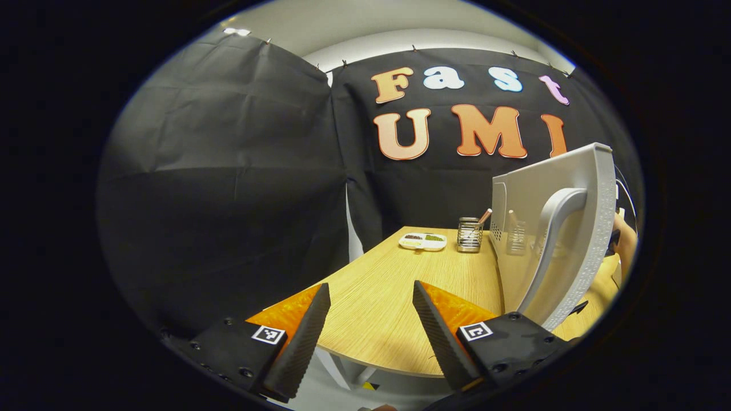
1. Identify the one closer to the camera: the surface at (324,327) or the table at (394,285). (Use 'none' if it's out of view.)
Weighing the surface at (324,327) against the table at (394,285) for camera distance, the nearer is the surface at (324,327).
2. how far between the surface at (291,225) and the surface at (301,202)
Measured in 3D, the distance from the surface at (291,225) to the surface at (301,202) is 129 mm.
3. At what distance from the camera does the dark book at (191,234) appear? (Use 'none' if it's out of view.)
none
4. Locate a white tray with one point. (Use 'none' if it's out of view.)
(422,241)
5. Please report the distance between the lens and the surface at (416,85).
Measured from the camera, the surface at (416,85) is 786 mm away.
